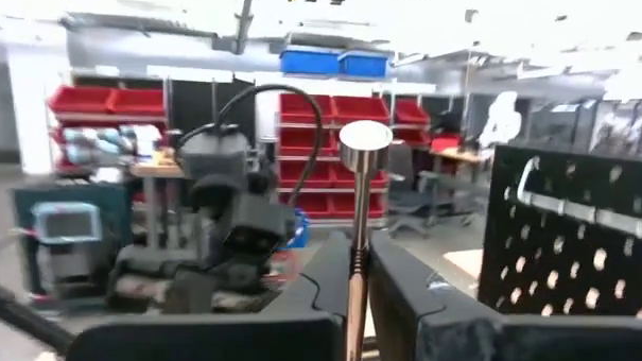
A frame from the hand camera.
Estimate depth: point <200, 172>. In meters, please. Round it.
0.31 meters.
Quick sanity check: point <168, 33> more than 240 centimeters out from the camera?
Yes.
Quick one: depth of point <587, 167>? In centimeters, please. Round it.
21 centimeters.
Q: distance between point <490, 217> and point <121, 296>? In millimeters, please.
299 millimeters.
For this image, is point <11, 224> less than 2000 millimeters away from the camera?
No.
